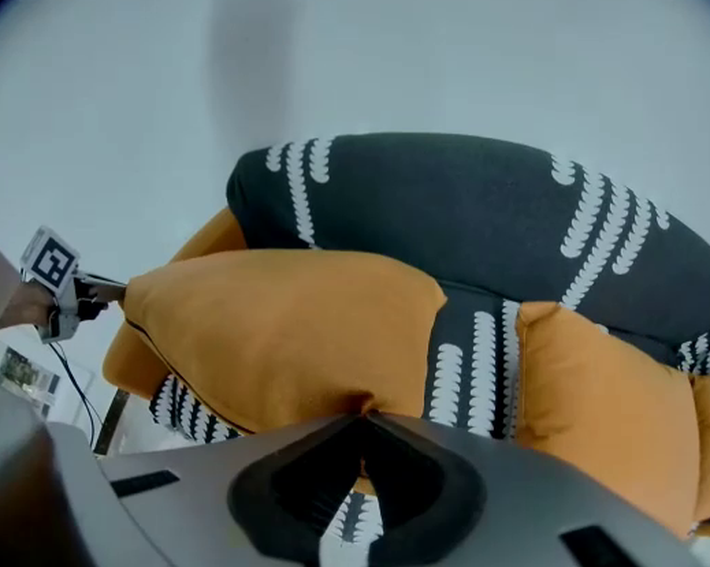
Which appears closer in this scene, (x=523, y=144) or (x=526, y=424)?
(x=526, y=424)

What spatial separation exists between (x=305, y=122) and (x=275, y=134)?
93 millimetres

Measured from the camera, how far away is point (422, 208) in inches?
14.72

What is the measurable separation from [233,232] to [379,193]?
411 mm

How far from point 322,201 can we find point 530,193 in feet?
1.32

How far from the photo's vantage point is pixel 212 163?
1.837 ft

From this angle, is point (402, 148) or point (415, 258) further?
point (415, 258)

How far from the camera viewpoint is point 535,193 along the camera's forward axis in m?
0.27

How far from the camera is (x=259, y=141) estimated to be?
18.36 inches

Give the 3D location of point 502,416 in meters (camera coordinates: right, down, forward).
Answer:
(0.238, 0.207, 0.244)

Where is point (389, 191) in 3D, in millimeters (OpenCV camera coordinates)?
(64, -177, 382)

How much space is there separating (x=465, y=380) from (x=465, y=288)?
0.21m

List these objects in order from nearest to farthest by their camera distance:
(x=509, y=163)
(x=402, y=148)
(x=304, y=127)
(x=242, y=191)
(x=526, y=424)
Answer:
(x=526, y=424) < (x=509, y=163) < (x=402, y=148) < (x=304, y=127) < (x=242, y=191)

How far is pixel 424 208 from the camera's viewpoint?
371mm

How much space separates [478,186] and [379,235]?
213mm

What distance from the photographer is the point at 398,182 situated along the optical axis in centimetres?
36.6

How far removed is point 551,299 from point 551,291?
2.3cm

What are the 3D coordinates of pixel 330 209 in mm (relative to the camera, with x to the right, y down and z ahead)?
(-55, -164, 451)

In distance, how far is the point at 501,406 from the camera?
255 mm

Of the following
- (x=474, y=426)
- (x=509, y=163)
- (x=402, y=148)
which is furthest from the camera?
(x=402, y=148)

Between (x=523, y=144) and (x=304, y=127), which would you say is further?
(x=304, y=127)

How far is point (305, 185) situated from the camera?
440 millimetres

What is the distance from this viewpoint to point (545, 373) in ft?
0.59
